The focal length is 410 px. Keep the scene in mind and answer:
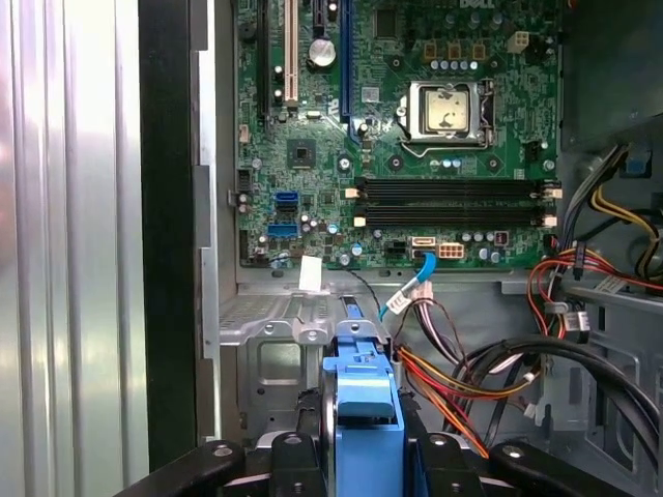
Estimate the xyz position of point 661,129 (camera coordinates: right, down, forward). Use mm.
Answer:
(216, -81, 265)

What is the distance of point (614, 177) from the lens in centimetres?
33.0

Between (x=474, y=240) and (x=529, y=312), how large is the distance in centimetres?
8.4

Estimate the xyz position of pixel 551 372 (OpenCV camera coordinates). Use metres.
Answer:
(0.153, 0.083, 0.283)

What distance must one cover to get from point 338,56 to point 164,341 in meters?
0.250

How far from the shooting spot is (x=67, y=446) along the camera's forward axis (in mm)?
337

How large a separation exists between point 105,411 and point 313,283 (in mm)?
222

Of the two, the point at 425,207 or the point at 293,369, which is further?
the point at 293,369

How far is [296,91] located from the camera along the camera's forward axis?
30.0 cm

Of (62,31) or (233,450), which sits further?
(62,31)

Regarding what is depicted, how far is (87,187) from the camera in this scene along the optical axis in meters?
0.329

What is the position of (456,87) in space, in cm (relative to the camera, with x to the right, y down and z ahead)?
(9.6, -12.7, 31.1)

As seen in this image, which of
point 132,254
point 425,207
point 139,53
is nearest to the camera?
point 139,53

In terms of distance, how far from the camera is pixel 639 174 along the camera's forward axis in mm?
331

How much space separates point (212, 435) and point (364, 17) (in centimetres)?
30.4

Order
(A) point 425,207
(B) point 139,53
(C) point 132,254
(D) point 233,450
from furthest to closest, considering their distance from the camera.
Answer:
(C) point 132,254 → (A) point 425,207 → (B) point 139,53 → (D) point 233,450

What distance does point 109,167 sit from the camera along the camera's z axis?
32.9 centimetres

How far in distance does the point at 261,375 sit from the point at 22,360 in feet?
0.647

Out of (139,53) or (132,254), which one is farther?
(132,254)

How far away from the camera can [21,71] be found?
323mm

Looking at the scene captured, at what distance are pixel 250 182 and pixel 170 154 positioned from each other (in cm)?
14.9

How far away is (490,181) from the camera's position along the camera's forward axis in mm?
313

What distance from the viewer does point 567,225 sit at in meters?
0.315
